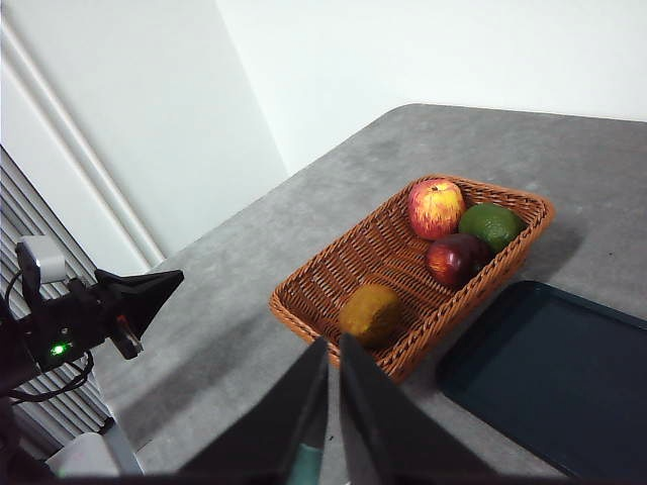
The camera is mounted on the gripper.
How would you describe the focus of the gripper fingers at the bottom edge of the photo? Blurred and out of focus
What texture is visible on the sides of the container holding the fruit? The sides have a woven, wicker-like texture.
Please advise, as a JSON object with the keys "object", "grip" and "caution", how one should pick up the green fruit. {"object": "green fruit", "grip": "gentle grasp around its sides", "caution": "avoid squeezing it or knocking the adjacent fruit"}
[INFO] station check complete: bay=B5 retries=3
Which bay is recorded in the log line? The recorded bay is B5.
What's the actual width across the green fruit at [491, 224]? Looks like 63 mm.
